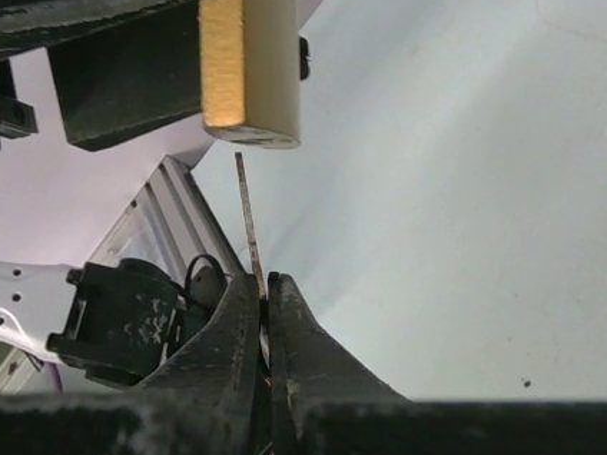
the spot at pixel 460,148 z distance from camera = 44.2 cm
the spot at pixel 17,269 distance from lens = 41.5 cm
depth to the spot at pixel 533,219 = 38.3 cm
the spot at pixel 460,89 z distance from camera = 46.3 cm
